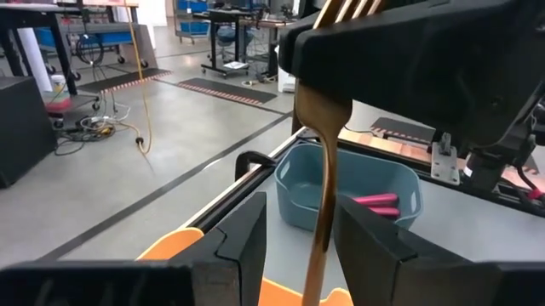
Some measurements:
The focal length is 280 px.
Suppose the blue bin at x=370, y=175 gets flicked horizontally so it leaves the picture as soon as possible. Does it go right or left?
1. right 2. left
1. right
For the slowest grab of the blue bin at x=370, y=175, should the gripper parked at the right or left edge of the picture be used?
1. right 2. left
2. left
